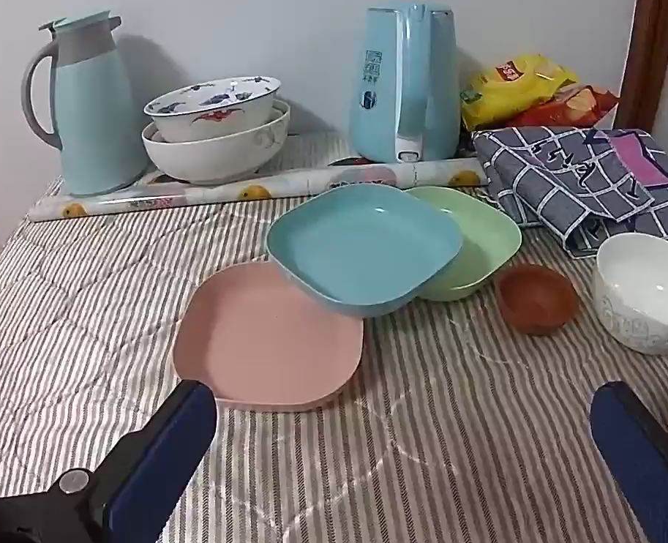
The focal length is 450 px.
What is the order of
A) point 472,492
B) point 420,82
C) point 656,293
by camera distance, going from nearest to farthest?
1. point 472,492
2. point 656,293
3. point 420,82

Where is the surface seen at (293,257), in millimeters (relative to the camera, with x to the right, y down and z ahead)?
(-34, -12, 382)

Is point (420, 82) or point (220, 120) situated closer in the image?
point (420, 82)

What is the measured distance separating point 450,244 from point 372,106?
251 mm

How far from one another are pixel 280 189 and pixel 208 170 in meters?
0.089

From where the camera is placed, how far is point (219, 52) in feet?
1.941

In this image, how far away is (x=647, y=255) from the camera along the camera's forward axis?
345 millimetres

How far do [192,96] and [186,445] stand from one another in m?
0.605

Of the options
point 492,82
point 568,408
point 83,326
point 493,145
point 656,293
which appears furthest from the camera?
point 492,82

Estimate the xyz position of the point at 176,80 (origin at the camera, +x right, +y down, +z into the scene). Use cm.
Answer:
(-24.7, -28.3, 61.0)

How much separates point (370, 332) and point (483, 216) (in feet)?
0.587

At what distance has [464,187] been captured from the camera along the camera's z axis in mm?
527

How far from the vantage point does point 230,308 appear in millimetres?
386

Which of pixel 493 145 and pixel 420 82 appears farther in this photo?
pixel 493 145

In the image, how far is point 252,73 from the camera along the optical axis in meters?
0.616

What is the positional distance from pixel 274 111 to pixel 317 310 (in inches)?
12.77

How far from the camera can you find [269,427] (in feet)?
0.996

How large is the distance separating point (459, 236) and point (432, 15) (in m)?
0.283

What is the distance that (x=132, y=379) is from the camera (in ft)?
1.107

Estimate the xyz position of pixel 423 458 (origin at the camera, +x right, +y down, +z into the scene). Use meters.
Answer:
(0.056, 0.124, 0.275)

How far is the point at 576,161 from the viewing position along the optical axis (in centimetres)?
46.8

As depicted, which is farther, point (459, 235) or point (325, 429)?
point (459, 235)

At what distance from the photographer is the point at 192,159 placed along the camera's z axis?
1.597 ft
